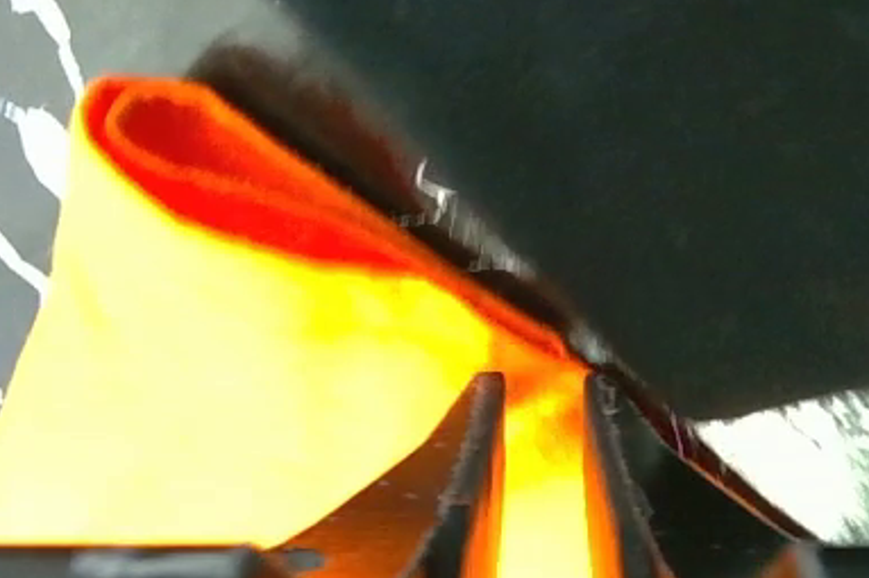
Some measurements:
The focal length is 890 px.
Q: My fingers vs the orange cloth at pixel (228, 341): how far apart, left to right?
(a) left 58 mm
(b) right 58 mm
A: a
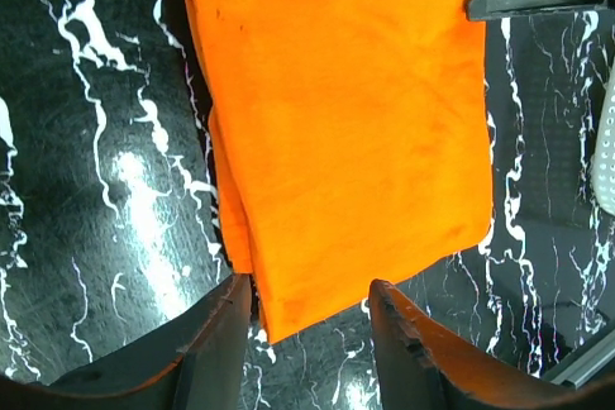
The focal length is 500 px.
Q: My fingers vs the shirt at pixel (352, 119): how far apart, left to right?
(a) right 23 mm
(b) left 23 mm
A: a
